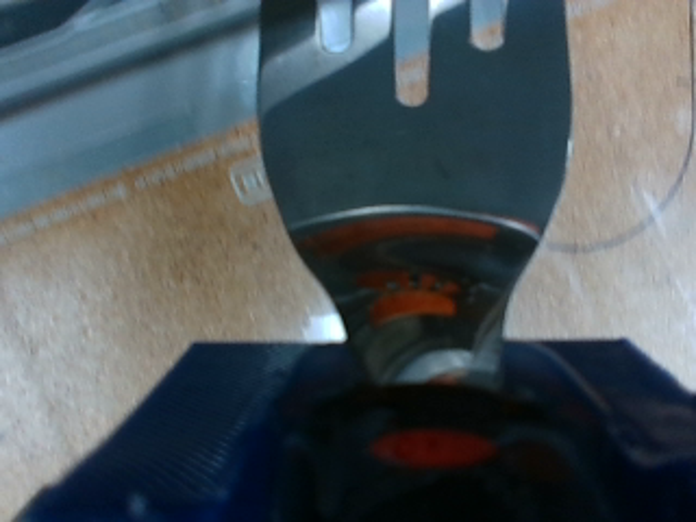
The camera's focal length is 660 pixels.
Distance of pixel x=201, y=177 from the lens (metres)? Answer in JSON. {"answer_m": 0.255}
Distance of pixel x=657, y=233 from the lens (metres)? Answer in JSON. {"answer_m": 0.294}
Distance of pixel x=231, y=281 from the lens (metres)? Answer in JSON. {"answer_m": 0.256}
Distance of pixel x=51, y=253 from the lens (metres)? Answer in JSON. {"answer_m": 0.244}
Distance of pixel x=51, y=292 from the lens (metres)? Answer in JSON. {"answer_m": 0.244}
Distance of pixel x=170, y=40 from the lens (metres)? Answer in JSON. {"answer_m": 0.179}
